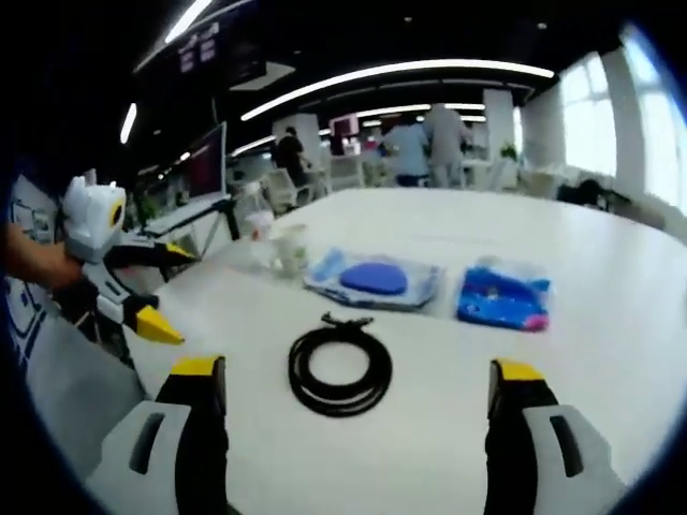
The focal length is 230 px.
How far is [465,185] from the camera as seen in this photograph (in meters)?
2.678

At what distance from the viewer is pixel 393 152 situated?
2507 millimetres

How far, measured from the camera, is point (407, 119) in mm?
2366

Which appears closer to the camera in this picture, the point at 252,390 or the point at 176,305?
the point at 252,390

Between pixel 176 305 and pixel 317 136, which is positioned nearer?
pixel 176 305

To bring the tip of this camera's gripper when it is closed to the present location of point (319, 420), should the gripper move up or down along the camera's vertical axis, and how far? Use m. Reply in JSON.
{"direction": "down", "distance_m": 0.086}

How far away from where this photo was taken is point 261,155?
4588 mm

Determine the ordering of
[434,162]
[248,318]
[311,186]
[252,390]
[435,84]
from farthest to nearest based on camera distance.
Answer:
1. [435,84]
2. [311,186]
3. [434,162]
4. [248,318]
5. [252,390]

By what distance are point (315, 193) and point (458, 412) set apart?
3.344 metres

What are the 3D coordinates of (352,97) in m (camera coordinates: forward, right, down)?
(4.516, -0.023, -4.029)

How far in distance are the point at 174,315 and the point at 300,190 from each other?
295.8cm

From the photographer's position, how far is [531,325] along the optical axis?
205 mm

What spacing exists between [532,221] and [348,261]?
56.8cm

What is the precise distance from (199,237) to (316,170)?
2130 mm

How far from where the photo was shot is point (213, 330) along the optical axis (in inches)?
11.31

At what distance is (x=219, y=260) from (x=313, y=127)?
5366 millimetres

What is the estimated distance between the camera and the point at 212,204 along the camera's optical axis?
0.559 m

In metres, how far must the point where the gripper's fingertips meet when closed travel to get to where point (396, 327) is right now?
0.144

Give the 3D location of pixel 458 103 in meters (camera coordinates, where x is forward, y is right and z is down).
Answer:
(4.086, 2.545, -3.826)

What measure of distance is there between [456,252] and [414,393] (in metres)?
0.305

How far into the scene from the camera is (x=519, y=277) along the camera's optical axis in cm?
24.7

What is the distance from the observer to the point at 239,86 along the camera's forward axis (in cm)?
254.9

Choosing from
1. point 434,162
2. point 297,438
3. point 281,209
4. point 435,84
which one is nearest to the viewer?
point 297,438

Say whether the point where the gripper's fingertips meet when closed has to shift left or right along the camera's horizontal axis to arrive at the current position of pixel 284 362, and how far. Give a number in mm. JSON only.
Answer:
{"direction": "left", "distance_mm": 89}

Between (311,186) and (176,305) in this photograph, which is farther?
(311,186)

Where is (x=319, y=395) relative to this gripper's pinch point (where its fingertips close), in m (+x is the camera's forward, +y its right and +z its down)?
(0.059, -0.044, 0.071)

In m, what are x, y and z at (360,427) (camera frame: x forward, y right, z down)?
(0.157, 0.006, 0.142)
